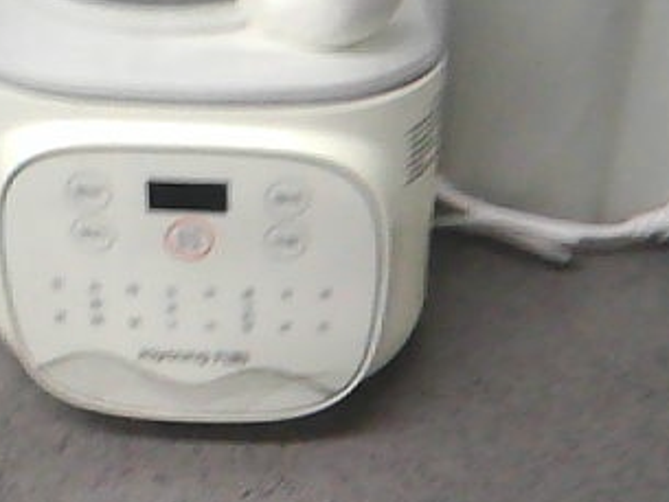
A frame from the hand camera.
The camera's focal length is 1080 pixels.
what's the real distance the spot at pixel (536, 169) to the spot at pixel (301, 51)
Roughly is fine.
24 centimetres

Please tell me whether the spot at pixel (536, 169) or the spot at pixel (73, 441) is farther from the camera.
the spot at pixel (536, 169)

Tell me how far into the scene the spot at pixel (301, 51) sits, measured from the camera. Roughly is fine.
41 centimetres

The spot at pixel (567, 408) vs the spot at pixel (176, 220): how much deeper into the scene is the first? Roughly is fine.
10 centimetres

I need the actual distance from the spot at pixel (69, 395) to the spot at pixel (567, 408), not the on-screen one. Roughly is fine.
22 centimetres

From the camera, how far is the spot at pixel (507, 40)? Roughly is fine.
58 centimetres

